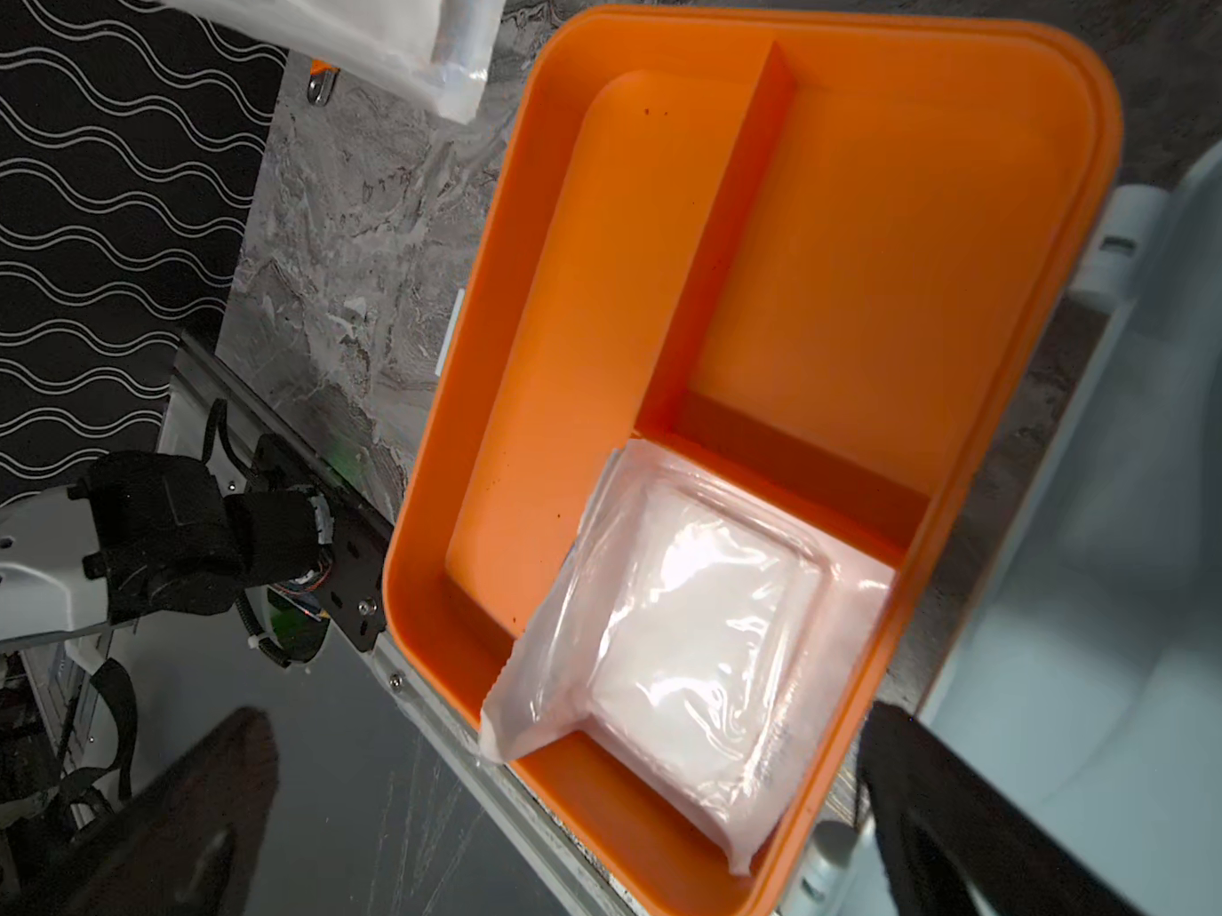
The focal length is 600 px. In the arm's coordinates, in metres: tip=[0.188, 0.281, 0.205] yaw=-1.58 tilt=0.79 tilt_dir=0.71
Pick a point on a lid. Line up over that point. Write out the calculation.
Lid: at (1197, 691)
Spot straight below the gripper: (756, 626)
Error right in the picture ≈ 0.093 m
Error up in the picture ≈ -0.003 m
Picture right, in the arm's axes = (cos(yaw), sin(yaw)) = (cos(-1.58), sin(-1.58)) = (-0.009, -1.000)
Picture up, in the arm's axes = (-sin(yaw), cos(yaw)) = (1.000, -0.009)
Move = error right × picture right + error up × picture up = 0.093 × (-0.009, -1.000) + (-0.003) × (1.000, -0.009) = (-0.004, -0.093) m
New position = tip + move = (0.188, 0.281) + (-0.004, -0.093) = (0.184, 0.188) m
Length of the move = √((-0.004)² + (-0.093)²) = 0.093 m
Lined up to begin with (within 0.02 m)? 0.093 ≥ 0.02, so no
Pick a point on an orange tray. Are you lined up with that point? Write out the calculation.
Orange tray: at (800, 203)
Spot straight below the gripper: (756, 626)
Error right in the picture ≈ 0.016 m
Error up in the picture ≈ 0.113 m
Picture right, in the arm's axes = (cos(yaw), sin(yaw)) = (cos(-1.58), sin(-1.58)) = (-0.009, -1.000)
Picture up, in the arm's axes = (-sin(yaw), cos(yaw)) = (1.000, -0.009)
Move = error right × picture right + error up × picture up = 0.016 × (-0.009, -1.000) + 0.113 × (1.000, -0.009) = (0.113, -0.017) m
New position = tip + move = (0.188, 0.281) + (0.113, -0.017) = (0.301, 0.264) m
Length of the move = √(0.113² + (-0.017)²) = 0.114 m
Lined up (within 0.02 m)? 0.114 ≥ 0.02, so no
